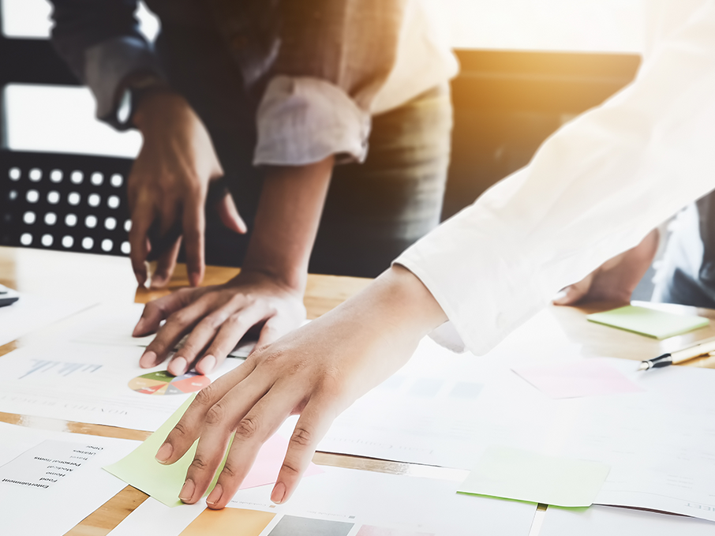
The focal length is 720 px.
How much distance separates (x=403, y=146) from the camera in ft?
4.15

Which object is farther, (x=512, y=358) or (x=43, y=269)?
(x=43, y=269)

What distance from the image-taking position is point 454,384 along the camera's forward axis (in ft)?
1.90

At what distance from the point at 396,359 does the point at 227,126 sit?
0.89 metres

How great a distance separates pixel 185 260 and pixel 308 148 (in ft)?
0.86

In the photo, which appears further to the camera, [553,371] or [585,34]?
[585,34]

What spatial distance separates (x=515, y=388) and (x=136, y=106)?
104 centimetres

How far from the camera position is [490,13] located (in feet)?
4.14

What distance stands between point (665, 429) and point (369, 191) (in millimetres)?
831

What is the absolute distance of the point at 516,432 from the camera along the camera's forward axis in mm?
479

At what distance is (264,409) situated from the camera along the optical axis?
1.33ft

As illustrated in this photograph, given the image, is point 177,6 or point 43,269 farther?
point 177,6

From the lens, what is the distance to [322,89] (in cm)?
106

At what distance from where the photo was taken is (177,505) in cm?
39

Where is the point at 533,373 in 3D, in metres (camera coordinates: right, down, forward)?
(0.15, 0.09, 0.60)

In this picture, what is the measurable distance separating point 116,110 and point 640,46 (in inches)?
37.8

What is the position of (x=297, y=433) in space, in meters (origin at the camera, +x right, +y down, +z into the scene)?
(-0.03, 0.09, 0.39)

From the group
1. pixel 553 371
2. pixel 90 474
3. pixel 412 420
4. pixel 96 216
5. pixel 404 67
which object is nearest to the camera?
pixel 90 474

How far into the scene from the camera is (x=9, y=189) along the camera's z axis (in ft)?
5.10

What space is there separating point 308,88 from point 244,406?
73cm

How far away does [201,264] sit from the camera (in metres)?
1.00

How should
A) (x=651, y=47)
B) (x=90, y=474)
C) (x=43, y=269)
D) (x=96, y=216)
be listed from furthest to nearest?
(x=96, y=216), (x=43, y=269), (x=651, y=47), (x=90, y=474)

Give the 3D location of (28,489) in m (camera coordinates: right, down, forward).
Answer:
(-0.18, 0.12, 0.40)
